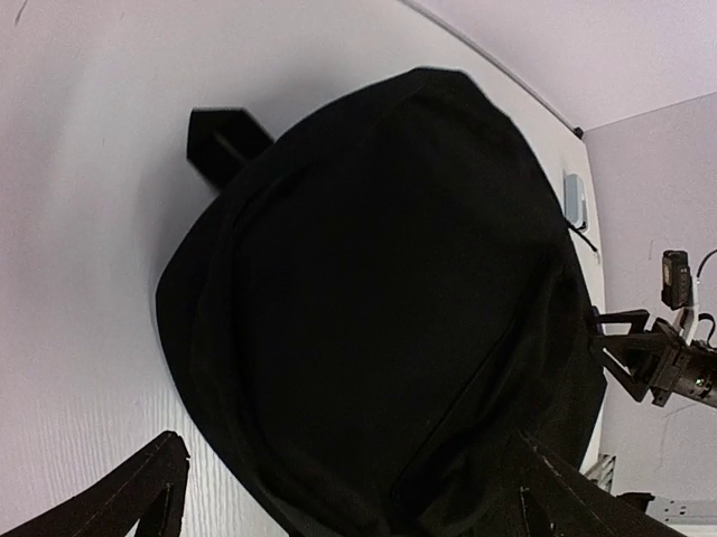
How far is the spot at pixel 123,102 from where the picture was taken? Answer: 21.4 cm.
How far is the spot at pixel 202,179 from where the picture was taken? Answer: 24.3 cm.
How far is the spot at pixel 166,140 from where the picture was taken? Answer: 23.0 cm.
